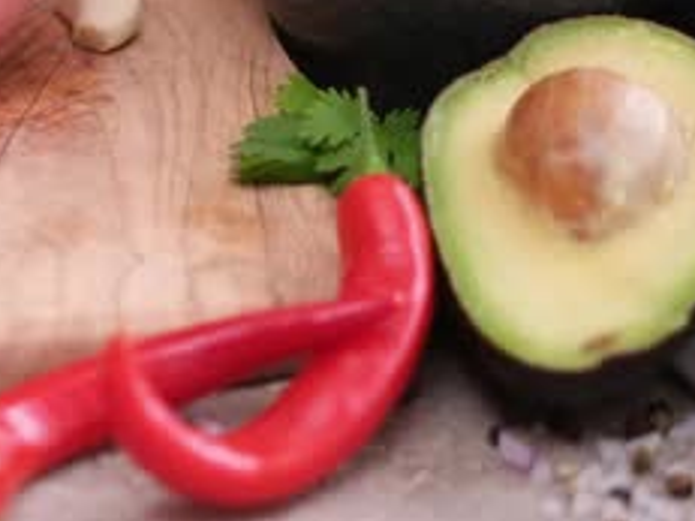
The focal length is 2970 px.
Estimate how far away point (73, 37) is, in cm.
79.2
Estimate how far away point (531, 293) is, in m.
0.640
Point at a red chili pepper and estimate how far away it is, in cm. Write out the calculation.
Location: (320, 383)
Edge pixels: (172, 489), (428, 251)
Size in the image = sqrt((428 - 172)**2 + (489 - 251)**2) = 350 px
Real size ~ 7.5 cm
Depth = focal length * real size / size in the image = 2970 * 7.5 / 350 = 63.6 cm
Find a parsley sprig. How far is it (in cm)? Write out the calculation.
Location: (326, 140)
Edge pixels: (233, 149), (416, 137)
Size in the image = sqrt((416 - 233)**2 + (149 - 137)**2) = 183 px
Real size ~ 4.4 cm
Depth = focal length * real size / size in the image = 2970 * 4.4 / 183 = 71.4 cm
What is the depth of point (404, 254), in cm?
65.6
